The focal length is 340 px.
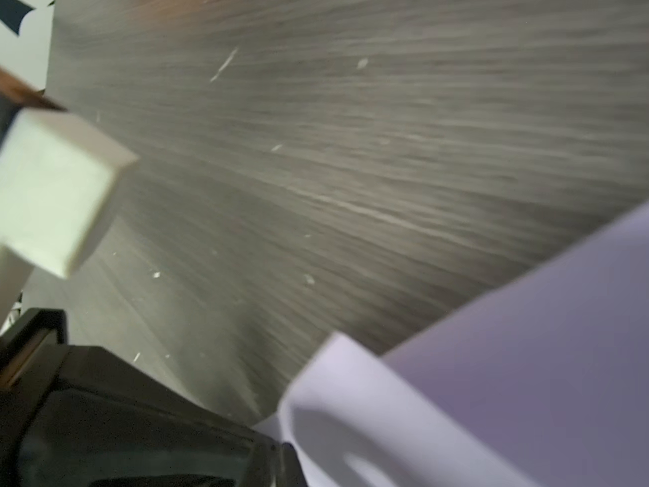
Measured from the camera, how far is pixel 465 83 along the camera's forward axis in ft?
0.321

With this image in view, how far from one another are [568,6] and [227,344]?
0.148 metres

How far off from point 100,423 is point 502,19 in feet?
0.477

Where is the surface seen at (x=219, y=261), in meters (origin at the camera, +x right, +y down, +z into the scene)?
(-0.051, 0.009, 0.156)

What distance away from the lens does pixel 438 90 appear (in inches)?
4.01

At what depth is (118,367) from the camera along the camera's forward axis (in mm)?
105

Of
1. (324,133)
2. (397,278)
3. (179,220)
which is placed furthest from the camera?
(179,220)

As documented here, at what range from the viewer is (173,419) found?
99 mm

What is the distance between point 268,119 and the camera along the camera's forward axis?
143mm

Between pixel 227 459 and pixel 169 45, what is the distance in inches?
8.44

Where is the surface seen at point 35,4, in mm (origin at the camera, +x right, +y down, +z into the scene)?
(-411, -319, 442)

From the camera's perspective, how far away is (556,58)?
0.087 m

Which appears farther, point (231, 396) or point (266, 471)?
point (231, 396)

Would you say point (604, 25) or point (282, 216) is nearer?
point (604, 25)

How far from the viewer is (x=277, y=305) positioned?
131 millimetres

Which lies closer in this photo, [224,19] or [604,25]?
[604,25]

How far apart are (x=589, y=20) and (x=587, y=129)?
0.022m

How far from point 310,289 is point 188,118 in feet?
0.402

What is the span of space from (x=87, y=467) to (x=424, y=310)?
9.9 cm

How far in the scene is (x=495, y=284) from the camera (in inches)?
3.51

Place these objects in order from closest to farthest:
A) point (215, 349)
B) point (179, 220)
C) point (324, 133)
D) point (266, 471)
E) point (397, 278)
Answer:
point (266, 471)
point (397, 278)
point (324, 133)
point (215, 349)
point (179, 220)

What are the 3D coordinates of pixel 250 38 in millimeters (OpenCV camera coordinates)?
(-35, -86, 154)

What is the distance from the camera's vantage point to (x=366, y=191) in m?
0.112
